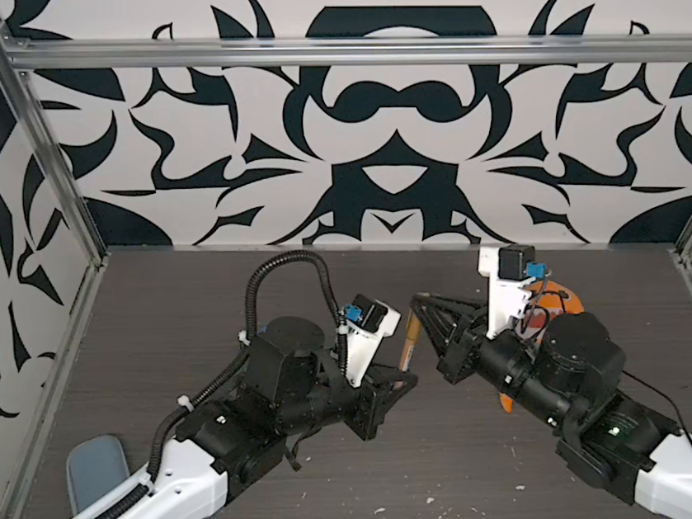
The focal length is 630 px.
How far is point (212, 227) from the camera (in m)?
1.254
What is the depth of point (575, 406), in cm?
55.5
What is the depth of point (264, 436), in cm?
56.9
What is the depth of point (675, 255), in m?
1.273
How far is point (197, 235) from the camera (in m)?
1.270
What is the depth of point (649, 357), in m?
1.129
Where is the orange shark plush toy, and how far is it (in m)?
(552, 299), 1.043 m
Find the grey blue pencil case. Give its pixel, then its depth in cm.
(87, 459), 92.4 cm
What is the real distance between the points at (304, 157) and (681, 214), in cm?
75.1
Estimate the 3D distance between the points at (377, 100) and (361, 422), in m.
0.610
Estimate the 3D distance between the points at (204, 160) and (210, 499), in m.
0.752
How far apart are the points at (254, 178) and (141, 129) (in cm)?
21.0
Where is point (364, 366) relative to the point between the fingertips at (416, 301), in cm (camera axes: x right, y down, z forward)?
-5.9, 7.0, -4.4
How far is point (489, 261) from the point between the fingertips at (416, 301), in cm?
11.5
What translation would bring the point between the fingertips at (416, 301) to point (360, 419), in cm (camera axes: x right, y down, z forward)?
-6.4, 12.7, -3.3
